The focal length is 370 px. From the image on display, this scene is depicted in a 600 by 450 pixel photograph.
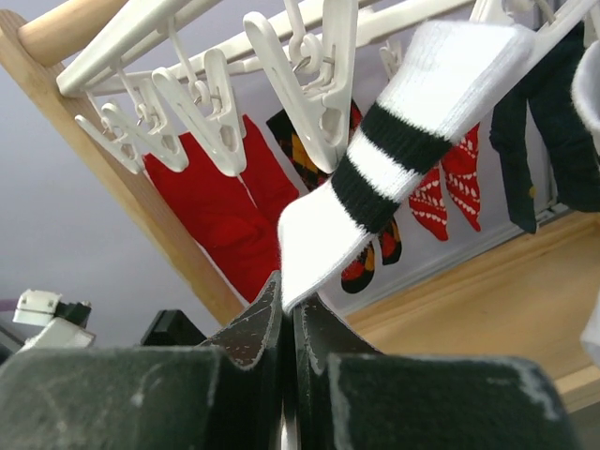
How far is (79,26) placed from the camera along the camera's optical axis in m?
0.25

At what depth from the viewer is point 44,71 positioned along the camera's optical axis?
0.26 m

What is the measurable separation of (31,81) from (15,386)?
296mm

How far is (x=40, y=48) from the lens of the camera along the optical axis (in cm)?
25.0

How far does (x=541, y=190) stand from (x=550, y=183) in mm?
20

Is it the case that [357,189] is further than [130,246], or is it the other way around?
[130,246]

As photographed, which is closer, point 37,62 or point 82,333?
point 82,333

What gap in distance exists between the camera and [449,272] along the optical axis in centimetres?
60.5

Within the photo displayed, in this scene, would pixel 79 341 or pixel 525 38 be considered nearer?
pixel 525 38

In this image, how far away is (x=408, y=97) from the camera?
82mm

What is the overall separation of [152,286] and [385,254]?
1.355 ft

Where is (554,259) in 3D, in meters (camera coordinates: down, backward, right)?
(0.050, -0.582, 0.408)

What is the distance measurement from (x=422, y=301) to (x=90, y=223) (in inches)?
21.57

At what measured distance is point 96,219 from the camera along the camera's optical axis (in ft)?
1.85

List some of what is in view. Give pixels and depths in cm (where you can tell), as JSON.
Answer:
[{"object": "banded cuff", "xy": [441, 84], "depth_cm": 7.7}, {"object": "dark sock", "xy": [562, 131]}, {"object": "clips", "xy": [319, 103], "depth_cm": 13.1}]

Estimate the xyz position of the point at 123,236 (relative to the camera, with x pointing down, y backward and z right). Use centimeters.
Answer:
(1.4, -58.7, -28.4)

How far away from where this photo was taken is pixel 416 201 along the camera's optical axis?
59.5 centimetres

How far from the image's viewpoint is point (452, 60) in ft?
0.25
